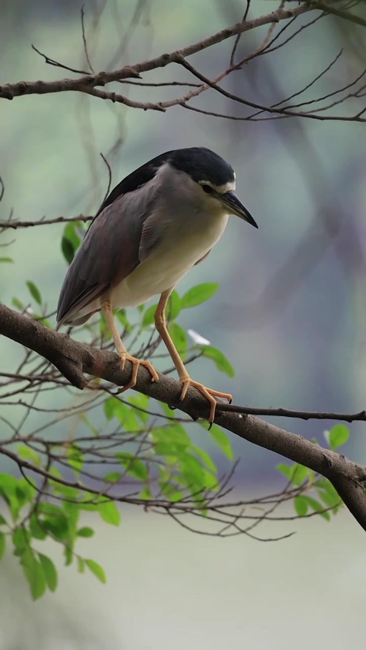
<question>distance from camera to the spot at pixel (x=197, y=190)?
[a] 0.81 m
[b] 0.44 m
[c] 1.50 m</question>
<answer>c</answer>
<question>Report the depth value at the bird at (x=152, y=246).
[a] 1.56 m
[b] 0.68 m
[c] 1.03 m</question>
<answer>a</answer>
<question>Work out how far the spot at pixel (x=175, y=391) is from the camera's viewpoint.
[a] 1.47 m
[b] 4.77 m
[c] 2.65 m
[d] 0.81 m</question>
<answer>a</answer>
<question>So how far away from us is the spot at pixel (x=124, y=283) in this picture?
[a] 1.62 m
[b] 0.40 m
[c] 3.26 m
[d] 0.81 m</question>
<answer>a</answer>
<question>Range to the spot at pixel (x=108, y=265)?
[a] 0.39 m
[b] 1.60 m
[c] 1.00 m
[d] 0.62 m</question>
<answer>b</answer>
